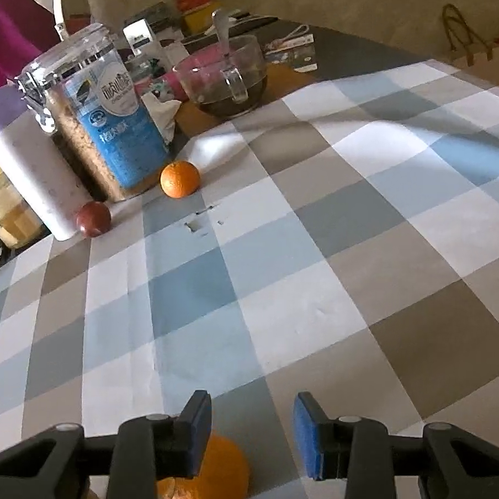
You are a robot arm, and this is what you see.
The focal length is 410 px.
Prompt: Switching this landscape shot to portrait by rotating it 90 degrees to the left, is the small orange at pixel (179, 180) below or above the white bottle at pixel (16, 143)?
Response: above

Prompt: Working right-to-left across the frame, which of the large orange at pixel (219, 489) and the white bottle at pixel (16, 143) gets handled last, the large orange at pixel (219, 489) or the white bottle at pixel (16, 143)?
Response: the white bottle

